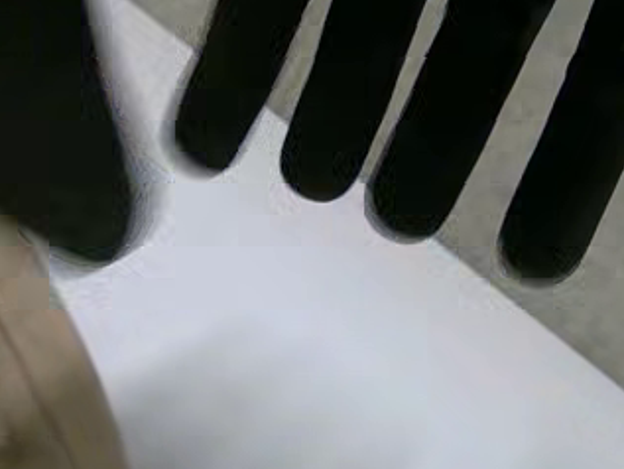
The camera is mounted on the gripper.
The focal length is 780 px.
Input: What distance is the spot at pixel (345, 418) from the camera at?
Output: Depth: 31 centimeters.
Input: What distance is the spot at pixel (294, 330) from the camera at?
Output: Depth: 35 centimeters.
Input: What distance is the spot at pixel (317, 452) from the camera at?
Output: Depth: 28 centimeters.
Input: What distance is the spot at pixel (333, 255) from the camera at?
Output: Depth: 45 centimeters.
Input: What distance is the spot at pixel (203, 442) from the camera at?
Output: Depth: 26 centimeters.
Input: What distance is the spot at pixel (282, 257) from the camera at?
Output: Depth: 40 centimeters.
